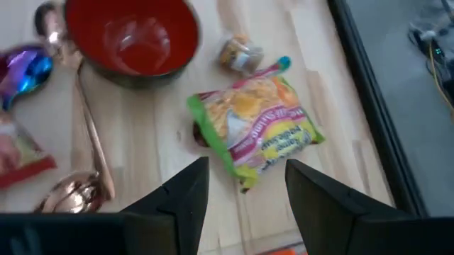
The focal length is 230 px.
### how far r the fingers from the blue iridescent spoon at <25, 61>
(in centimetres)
approx. 24.0 centimetres

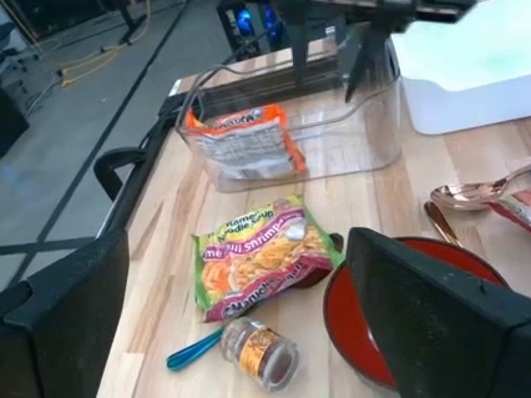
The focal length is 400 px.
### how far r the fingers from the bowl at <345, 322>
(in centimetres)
approx. 21.3 centimetres

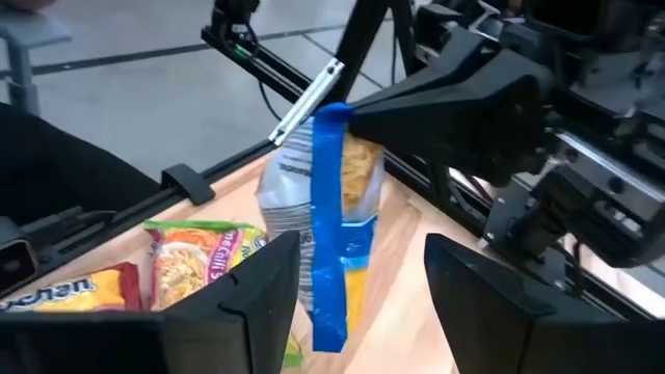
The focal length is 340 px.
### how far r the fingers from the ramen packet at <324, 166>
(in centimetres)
approx. 5.2 centimetres

